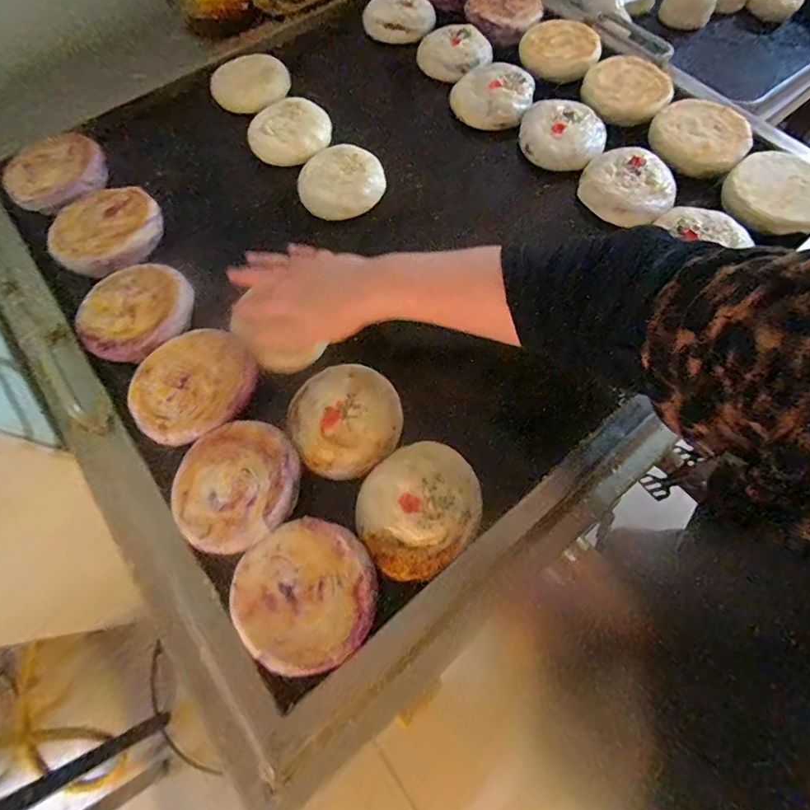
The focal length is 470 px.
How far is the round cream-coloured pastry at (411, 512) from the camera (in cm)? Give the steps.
Edge pixels: (418, 441), (418, 582)
Real size ≈ 11.4 cm
Apparent size = 582 - 441 = 141 px
Distance from the camera = focal length · real size / apparent size = 470 · 11.4 / 141 = 38.0 cm
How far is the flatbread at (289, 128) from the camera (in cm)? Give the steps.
Edge pixels: (246, 131), (332, 131)
Real size ≈ 10.6 cm
Apparent size = 332 - 246 = 86 px
Distance from the camera = focal length · real size / apparent size = 470 · 10.6 / 86 = 57.9 cm
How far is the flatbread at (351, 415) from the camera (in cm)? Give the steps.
Edge pixels: (285, 423), (403, 423)
Real size ≈ 10.4 cm
Apparent size = 403 - 285 = 118 px
Distance from the camera = focal length · real size / apparent size = 470 · 10.4 / 118 = 41.4 cm
